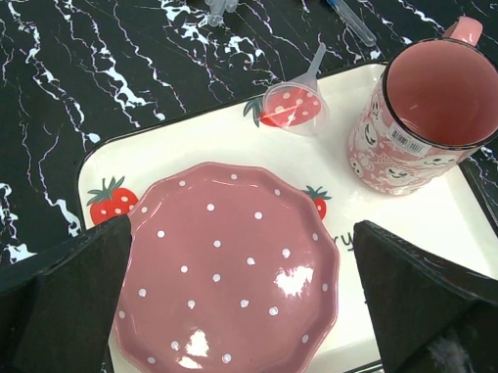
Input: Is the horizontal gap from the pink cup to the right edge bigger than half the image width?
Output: No.
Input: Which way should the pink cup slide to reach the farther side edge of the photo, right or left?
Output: Left.
